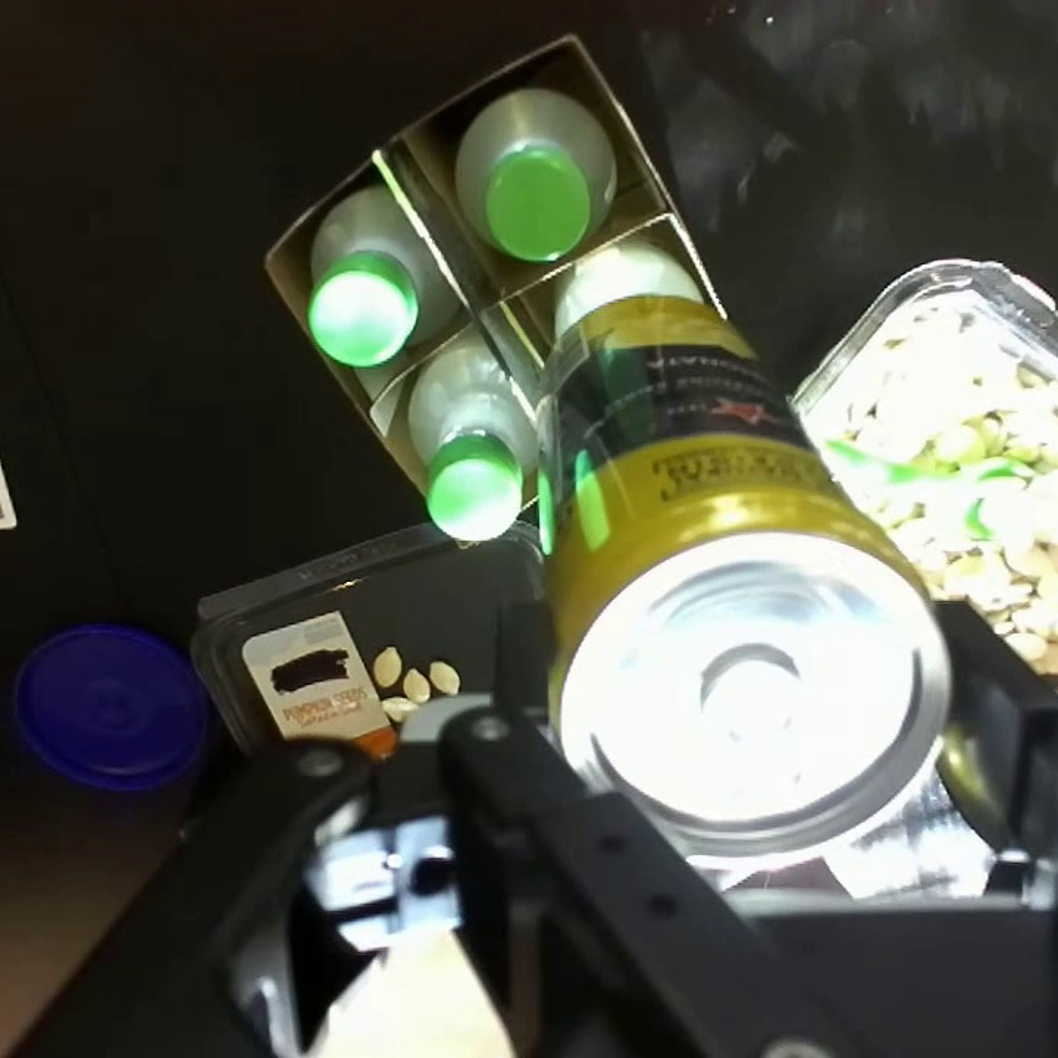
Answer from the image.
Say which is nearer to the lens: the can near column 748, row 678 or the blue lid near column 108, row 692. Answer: can
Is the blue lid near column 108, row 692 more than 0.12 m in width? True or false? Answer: False.
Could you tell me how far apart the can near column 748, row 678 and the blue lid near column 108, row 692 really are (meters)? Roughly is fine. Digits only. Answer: 0.43
